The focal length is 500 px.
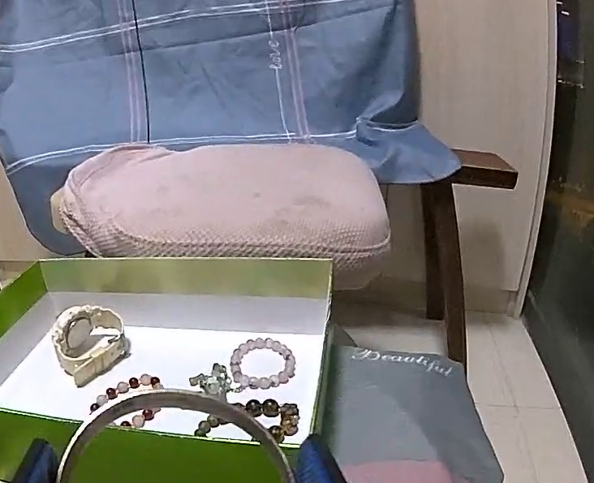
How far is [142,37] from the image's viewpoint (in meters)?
0.995

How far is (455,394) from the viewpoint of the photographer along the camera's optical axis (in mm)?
367

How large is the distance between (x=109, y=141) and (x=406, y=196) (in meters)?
0.681

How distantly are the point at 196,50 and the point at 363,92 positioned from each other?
359 mm

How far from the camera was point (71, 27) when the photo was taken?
0.978 m

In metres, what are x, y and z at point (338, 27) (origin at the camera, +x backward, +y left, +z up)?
(-0.987, -0.106, 0.450)

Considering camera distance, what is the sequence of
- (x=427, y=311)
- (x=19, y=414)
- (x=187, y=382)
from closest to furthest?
(x=19, y=414) → (x=187, y=382) → (x=427, y=311)

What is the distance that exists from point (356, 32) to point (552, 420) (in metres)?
0.885

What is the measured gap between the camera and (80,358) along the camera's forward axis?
366 millimetres

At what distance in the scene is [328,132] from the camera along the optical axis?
1.040 m

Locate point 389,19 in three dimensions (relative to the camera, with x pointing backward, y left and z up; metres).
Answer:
(-0.957, -0.209, 0.461)

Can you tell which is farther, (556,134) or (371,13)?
(556,134)

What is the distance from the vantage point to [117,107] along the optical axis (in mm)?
1002

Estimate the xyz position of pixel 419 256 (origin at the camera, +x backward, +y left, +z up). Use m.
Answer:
(-1.230, -0.307, -0.029)

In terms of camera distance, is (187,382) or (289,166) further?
(289,166)

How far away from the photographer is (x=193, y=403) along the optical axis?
12.5 cm

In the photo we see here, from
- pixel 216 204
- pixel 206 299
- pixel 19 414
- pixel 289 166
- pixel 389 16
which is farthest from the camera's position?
pixel 389 16

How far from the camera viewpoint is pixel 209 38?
3.299 ft

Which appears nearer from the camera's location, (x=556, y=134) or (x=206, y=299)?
(x=206, y=299)

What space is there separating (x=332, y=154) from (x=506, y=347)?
0.730m

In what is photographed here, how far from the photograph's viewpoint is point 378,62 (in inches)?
39.33

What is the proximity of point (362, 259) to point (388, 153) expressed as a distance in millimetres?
484

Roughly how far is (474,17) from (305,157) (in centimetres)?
62.0
